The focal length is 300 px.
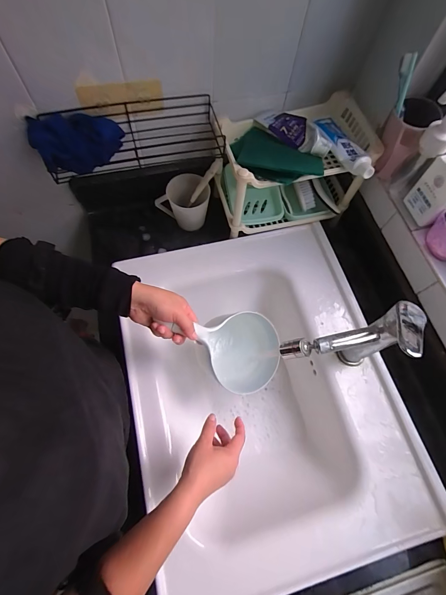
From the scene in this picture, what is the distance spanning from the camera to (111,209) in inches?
27.80

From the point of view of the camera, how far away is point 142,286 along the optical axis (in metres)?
0.413

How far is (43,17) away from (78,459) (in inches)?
20.90

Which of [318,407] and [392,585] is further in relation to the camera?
[318,407]

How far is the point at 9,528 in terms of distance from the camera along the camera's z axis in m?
0.190

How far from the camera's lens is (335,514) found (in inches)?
19.07

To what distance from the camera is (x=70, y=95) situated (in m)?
0.478

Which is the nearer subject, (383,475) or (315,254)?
(383,475)

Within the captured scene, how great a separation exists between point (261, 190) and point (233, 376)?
415 mm

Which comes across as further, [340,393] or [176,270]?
[176,270]

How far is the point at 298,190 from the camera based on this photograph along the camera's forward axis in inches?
25.50

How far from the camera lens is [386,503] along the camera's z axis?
48.8cm

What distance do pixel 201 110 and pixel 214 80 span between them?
20.5 cm

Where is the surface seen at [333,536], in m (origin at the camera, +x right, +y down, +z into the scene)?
(0.171, 0.370, 0.464)

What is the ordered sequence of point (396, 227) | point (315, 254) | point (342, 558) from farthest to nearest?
point (315, 254)
point (396, 227)
point (342, 558)

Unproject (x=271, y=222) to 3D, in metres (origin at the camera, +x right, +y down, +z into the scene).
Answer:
(0.106, -0.166, 0.660)

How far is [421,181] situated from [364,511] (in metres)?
0.553

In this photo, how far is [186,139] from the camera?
24.00 inches

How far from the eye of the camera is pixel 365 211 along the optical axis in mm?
656

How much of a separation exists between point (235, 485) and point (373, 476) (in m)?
0.249

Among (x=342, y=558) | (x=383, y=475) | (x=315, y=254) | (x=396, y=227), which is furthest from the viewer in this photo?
(x=315, y=254)

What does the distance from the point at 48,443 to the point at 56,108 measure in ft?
1.683

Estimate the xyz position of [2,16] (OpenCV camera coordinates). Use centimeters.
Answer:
(-27.8, -35.5, 37.8)
